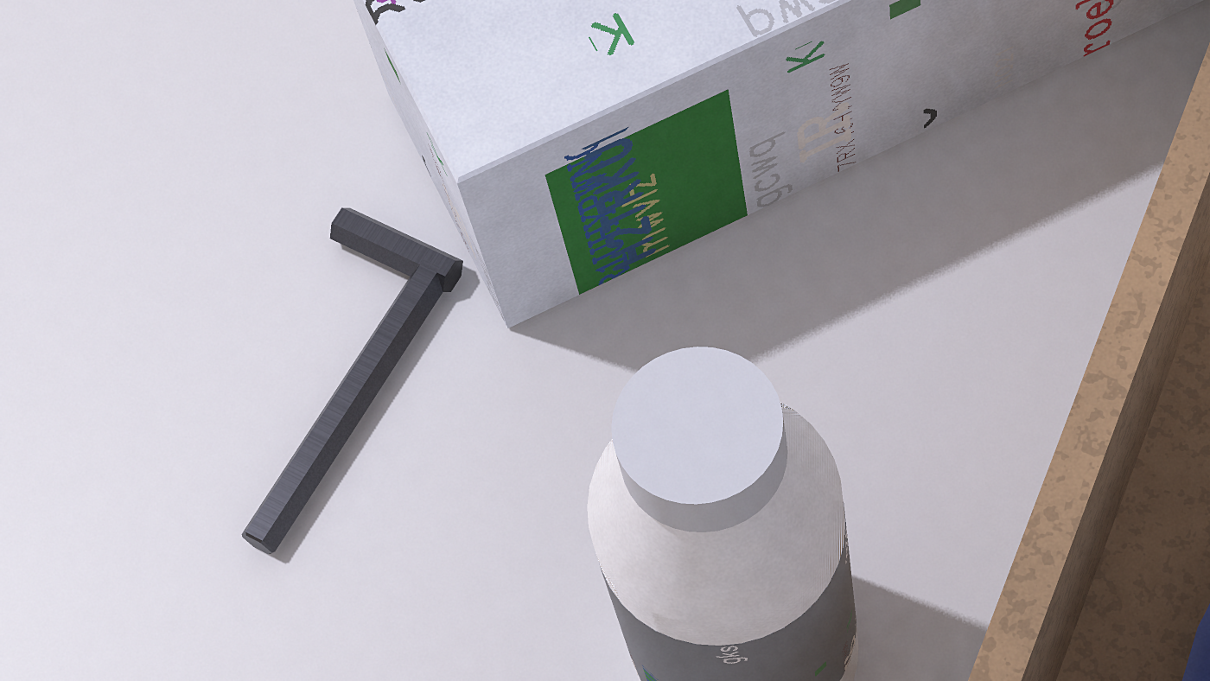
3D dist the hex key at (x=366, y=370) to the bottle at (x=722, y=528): 0.153 m.
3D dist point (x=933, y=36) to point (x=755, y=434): 0.154 m.
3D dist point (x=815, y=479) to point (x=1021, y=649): 0.048 m.
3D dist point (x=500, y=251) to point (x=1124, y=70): 0.155 m.
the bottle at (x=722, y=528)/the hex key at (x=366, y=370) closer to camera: The bottle.
